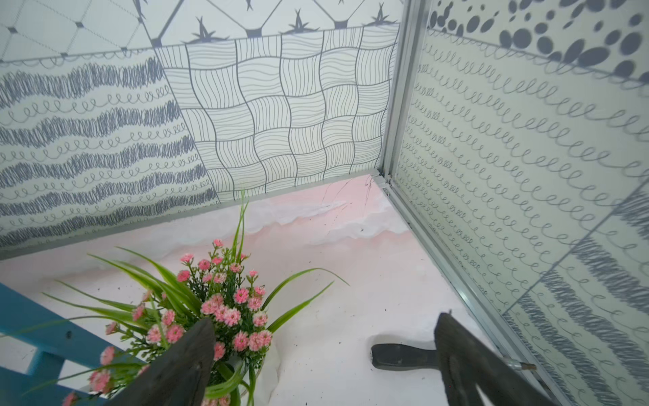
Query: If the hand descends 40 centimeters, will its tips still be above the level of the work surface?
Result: No.
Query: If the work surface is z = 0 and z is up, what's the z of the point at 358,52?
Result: Roughly 22.6 centimeters.
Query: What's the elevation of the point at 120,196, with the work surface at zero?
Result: Roughly 4.9 centimeters.
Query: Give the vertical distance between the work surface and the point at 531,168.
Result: Roughly 15.8 centimeters.
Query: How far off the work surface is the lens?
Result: Roughly 31.7 centimeters.
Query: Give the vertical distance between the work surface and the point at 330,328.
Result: Roughly 0.0 centimeters.
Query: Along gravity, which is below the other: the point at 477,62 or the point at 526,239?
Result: The point at 526,239.
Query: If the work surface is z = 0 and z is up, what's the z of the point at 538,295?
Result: Roughly 3.7 centimeters.
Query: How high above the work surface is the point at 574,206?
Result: Roughly 14.9 centimeters.
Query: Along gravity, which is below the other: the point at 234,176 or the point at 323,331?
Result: The point at 323,331.
